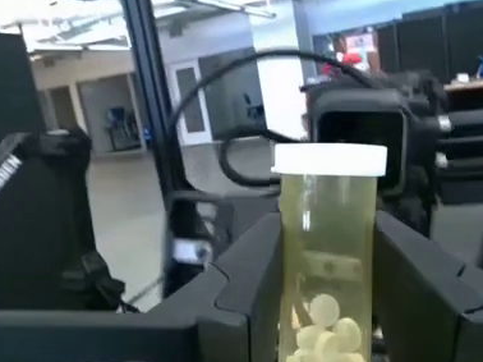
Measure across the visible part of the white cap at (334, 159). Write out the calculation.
Actual size ≈ 2.6 cm
Edge pixels: (275, 157), (386, 161)
Size in the image = sqrt((386 - 275)^2 + (161 - 157)^2) = 111 px
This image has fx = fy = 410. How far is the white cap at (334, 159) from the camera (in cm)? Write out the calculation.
Distance from the camera = focal length * actual size / size in the image = 410 * 2.6 / 111 = 9.6 cm
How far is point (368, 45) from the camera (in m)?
3.32
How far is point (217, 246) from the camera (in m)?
0.19
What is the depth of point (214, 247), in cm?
18.6
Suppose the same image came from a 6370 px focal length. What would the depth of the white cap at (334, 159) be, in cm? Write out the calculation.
Distance from the camera = focal length * actual size / size in the image = 6370 * 2.6 / 111 = 149.2 cm
